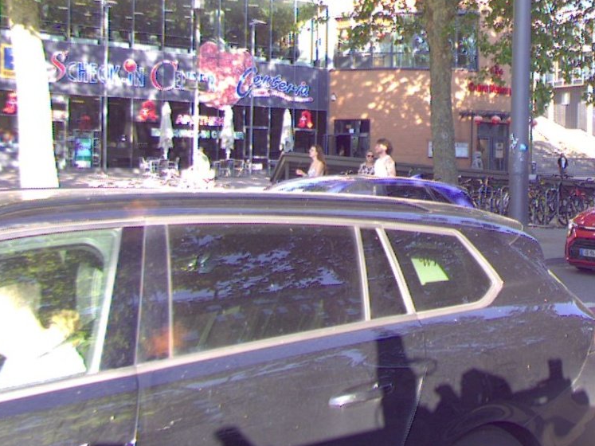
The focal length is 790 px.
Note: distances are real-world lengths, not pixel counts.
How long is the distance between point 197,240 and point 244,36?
42860 millimetres

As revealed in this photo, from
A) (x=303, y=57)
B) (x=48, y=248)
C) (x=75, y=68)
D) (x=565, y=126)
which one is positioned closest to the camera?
(x=48, y=248)

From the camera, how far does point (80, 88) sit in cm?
4060

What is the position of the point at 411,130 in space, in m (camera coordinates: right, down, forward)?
(6.46, -5.07, 44.42)

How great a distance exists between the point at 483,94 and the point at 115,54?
19687 mm

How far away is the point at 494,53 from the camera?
697 inches

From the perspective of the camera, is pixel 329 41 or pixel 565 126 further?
pixel 565 126

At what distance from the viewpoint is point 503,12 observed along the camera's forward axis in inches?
691

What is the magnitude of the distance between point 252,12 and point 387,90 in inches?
463

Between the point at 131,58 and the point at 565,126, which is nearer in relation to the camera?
the point at 131,58

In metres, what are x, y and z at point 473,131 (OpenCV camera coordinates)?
(10.03, -5.03, 44.04)

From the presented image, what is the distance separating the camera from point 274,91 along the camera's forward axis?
45.1 m

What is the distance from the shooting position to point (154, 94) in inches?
1660

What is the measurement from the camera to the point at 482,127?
48122 mm

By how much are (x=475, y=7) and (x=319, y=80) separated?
29.1 metres

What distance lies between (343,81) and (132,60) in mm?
11715

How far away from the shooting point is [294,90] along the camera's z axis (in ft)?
150

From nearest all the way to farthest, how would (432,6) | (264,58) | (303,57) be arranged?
(432,6), (264,58), (303,57)

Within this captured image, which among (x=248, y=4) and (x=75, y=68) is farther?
(x=248, y=4)

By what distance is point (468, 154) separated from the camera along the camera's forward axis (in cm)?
4403

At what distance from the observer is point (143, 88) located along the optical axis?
41.9 metres

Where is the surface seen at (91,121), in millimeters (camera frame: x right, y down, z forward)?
(-9902, -4883, 41322)

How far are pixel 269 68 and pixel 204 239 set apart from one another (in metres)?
43.3
